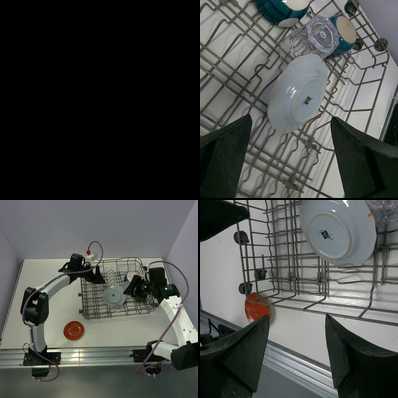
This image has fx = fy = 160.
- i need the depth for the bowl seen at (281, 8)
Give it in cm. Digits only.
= 28
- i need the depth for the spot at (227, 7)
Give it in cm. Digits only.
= 27
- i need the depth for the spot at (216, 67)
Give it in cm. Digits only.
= 25
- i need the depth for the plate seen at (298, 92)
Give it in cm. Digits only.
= 24
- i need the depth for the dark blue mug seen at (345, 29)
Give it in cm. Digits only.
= 34
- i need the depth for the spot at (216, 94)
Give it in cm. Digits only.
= 25
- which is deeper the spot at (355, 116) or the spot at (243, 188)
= spot at (355, 116)
